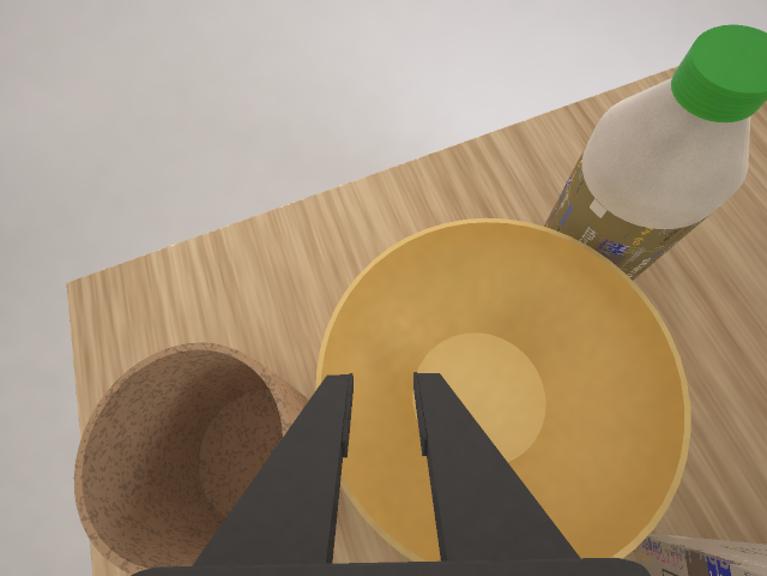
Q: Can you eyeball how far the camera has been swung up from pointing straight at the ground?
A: 22°
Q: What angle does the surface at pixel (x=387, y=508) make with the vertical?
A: 24°
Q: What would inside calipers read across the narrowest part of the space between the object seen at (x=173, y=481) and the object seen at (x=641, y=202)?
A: 15.8 centimeters
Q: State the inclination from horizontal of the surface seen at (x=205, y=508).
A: 86°
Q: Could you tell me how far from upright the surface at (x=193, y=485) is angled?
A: 3°
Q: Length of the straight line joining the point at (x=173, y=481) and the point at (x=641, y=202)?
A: 25.0 centimeters
